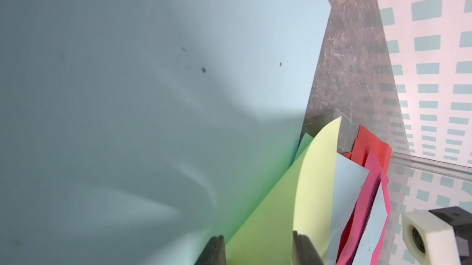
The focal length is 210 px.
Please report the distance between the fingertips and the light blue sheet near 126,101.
About 0.077 metres.
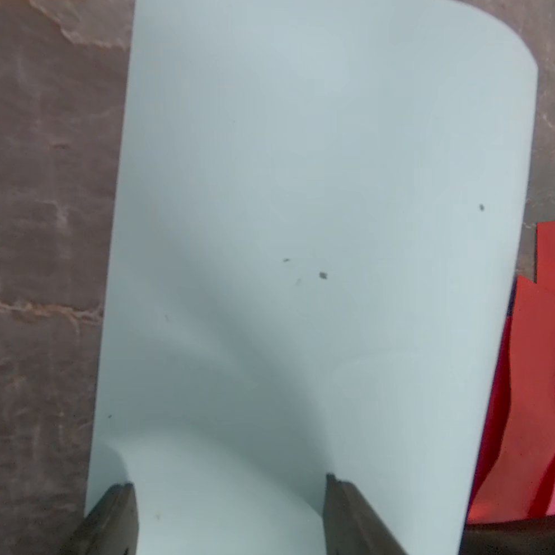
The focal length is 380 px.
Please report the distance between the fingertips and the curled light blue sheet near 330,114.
About 0.100 metres.
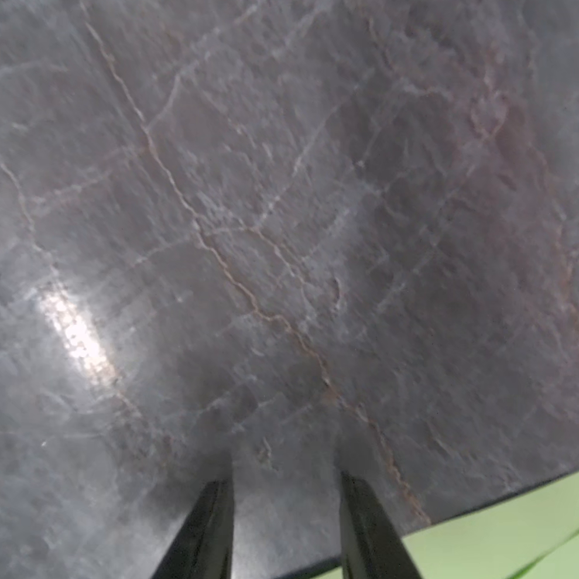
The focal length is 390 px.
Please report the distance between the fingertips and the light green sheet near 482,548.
About 0.058 metres.
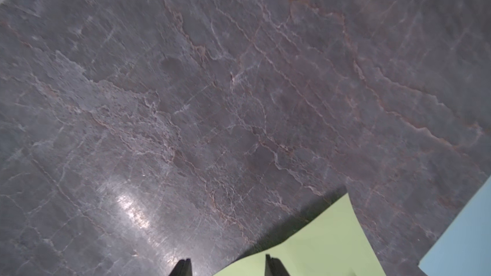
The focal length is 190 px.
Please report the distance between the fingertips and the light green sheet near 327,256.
About 0.095 metres.
